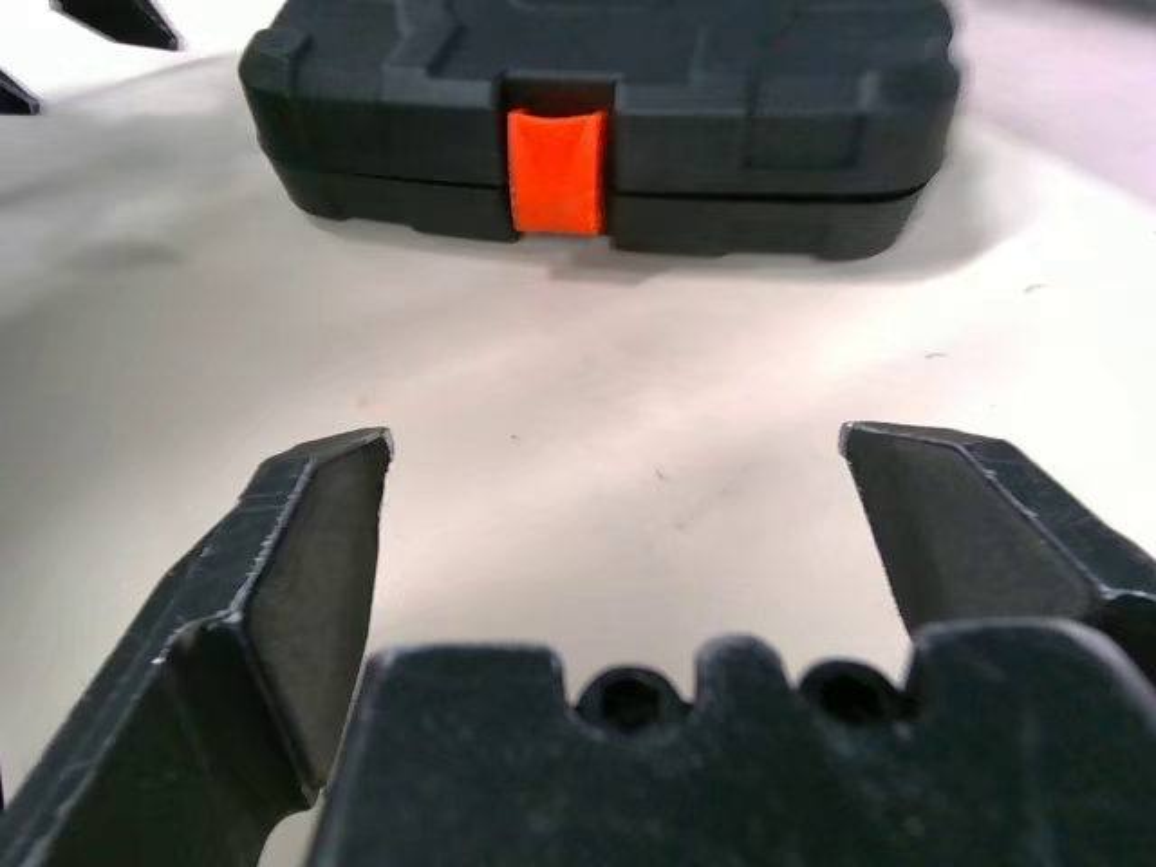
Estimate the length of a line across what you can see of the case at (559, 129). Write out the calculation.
True size ≈ 20.4 cm
Edge pixels: (259, 129), (947, 129)
Size in the image = 947 − 259 = 688 px
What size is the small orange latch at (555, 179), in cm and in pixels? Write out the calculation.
True size ≈ 3.2 cm
Edge pixels: (555, 231), (557, 117)
Size in the image = √((557 − 555)² + (231 − 117)²) = 114 px
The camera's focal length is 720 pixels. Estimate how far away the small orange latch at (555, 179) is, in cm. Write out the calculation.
Depth = focal length × true size ÷ size in the image = 720 × 3.2 ÷ 114 = 20.2 cm
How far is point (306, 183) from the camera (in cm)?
23.7
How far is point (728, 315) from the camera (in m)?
0.207
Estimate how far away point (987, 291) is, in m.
0.203
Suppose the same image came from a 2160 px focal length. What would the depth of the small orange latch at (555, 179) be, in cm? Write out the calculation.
Depth = focal length × true size ÷ size in the image = 2160 × 3.2 ÷ 114 = 60.6 cm
